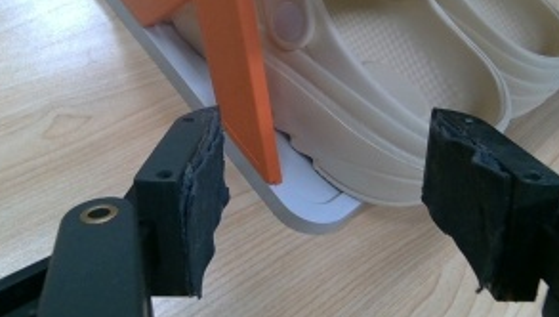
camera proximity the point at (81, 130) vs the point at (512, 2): the point at (81, 130)
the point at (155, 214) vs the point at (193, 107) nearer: the point at (155, 214)
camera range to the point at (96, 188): 173 millimeters
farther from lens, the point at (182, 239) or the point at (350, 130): the point at (350, 130)
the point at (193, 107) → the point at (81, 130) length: 52 millimeters
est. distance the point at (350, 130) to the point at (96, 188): 107 millimeters
